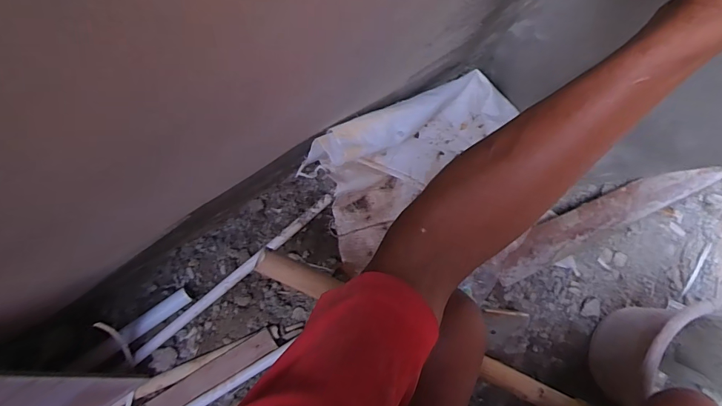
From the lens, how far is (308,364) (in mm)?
268

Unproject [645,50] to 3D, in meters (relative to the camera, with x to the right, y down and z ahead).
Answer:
(0.164, -0.088, 0.239)

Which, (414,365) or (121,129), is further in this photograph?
(414,365)

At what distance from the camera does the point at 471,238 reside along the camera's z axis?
301mm

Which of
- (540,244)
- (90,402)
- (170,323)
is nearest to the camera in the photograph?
(90,402)

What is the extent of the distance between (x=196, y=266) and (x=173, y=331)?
0.10 m

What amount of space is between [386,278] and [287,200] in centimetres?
42.2

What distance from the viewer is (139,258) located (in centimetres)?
60.1

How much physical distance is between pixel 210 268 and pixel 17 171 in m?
0.48

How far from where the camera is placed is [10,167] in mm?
185

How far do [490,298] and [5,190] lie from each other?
2.116 ft

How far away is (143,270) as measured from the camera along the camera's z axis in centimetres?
61.8

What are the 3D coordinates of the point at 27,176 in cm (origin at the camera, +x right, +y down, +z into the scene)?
(-16.3, -1.3, 20.3)

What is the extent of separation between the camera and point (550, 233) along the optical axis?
733mm

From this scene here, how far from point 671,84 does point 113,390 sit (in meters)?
0.70

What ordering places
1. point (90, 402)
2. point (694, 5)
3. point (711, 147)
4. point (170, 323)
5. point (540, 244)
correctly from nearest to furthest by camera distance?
point (694, 5) → point (711, 147) → point (90, 402) → point (170, 323) → point (540, 244)

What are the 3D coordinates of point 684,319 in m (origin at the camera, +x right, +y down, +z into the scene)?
(0.453, 0.164, 0.582)

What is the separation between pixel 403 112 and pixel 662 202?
59.1cm

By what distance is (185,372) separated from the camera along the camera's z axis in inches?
24.80

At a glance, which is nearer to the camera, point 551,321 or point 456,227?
point 456,227

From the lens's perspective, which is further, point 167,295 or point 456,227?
point 167,295

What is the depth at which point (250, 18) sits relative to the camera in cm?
31.2

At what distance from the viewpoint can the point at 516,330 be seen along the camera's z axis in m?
0.71
